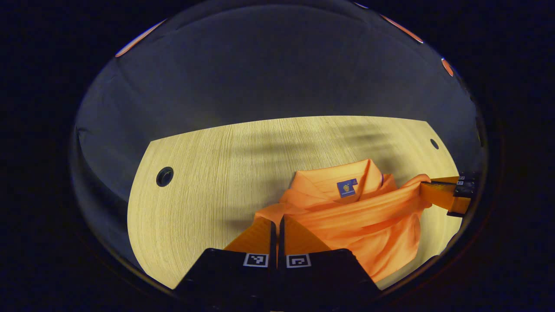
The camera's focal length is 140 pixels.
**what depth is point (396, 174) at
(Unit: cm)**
The camera is 24.6 cm from point (396, 174).

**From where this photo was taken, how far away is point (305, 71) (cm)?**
Estimated at 20.1 cm.

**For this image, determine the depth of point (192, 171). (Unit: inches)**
11.0 in or so.

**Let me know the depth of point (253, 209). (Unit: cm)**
About 22.6 cm.

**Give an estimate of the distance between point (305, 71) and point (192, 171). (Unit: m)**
It's about 0.337 m.

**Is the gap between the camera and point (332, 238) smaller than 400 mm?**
Yes.

